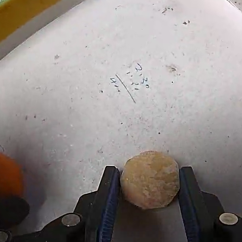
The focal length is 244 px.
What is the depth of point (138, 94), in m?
0.14
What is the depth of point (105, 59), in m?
0.15
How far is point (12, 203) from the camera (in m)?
0.10
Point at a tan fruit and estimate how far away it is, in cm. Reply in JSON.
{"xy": [149, 184], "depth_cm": 11.2}
